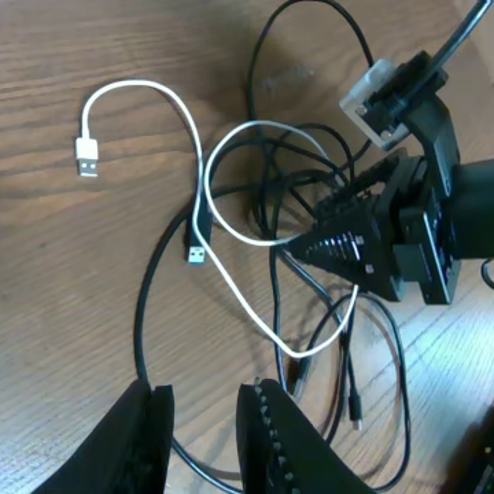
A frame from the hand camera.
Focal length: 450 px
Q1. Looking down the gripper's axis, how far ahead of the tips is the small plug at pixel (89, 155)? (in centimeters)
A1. 23.0

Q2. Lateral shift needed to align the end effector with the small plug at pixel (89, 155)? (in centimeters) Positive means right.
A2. -8.0

